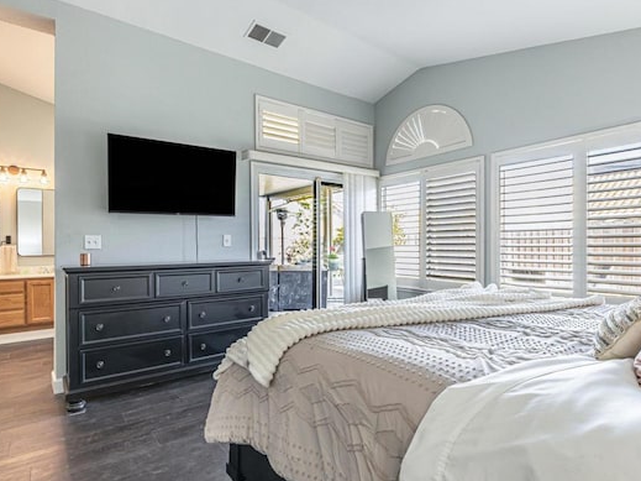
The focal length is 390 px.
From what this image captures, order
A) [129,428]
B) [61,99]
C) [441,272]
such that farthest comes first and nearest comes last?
1. [441,272]
2. [61,99]
3. [129,428]

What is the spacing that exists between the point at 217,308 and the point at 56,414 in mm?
1360

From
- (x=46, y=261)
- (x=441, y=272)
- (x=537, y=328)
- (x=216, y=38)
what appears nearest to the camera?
(x=537, y=328)

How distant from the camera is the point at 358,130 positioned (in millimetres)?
5004

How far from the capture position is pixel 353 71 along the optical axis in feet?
14.6

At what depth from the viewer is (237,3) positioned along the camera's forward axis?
3.29 meters

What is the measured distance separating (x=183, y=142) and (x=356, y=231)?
2.28 metres

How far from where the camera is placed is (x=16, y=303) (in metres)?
4.71

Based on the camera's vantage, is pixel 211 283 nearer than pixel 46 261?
Yes

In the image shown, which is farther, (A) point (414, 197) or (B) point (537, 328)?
(A) point (414, 197)

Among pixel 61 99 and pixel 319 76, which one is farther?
pixel 319 76

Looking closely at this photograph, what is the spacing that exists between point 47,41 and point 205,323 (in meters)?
3.31

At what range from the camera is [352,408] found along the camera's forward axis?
3.59 ft

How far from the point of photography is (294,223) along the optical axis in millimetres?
4430

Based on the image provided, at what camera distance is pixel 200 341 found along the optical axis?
333 centimetres

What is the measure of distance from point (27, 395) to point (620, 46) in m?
5.41

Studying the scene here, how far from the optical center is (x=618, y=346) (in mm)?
1043

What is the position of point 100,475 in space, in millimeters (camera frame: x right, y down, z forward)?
(-1110, 1184, 1916)

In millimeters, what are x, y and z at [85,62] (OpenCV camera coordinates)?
(-1943, -1473, 3147)

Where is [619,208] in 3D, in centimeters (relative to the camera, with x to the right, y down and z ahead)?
(233, -25, 311)

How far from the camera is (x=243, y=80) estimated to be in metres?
4.05

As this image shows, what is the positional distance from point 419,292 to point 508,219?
1276mm

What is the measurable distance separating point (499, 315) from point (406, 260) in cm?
288
